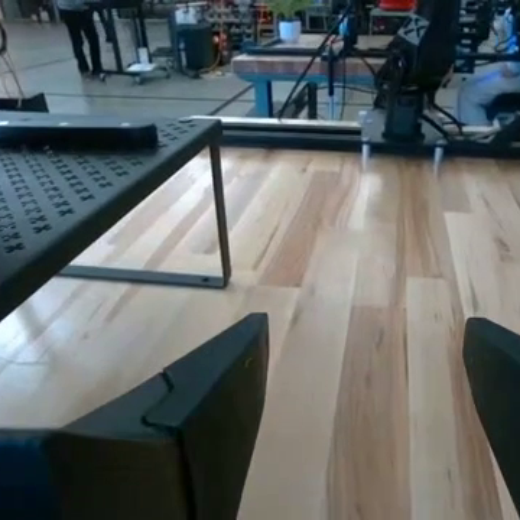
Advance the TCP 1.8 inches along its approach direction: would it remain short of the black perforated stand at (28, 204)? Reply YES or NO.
YES
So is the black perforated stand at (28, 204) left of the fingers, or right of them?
left
